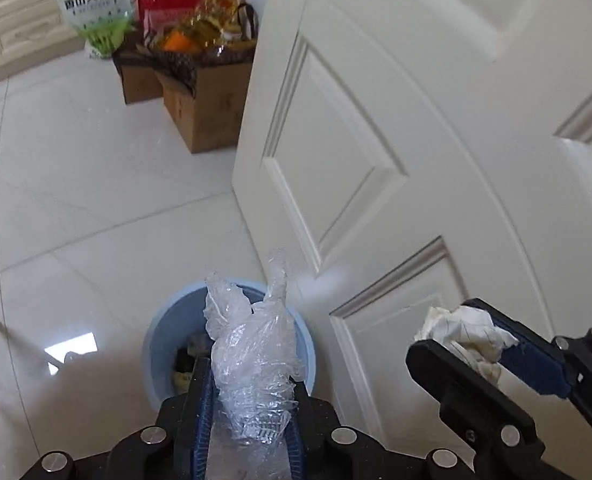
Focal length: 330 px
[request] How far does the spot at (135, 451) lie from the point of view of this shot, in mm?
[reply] 61
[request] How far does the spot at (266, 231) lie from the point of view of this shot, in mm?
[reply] 686
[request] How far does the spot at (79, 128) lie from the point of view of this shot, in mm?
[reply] 895
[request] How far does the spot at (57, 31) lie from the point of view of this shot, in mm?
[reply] 929
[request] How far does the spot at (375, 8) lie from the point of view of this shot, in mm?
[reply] 232
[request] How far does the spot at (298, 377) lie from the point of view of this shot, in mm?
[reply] 105
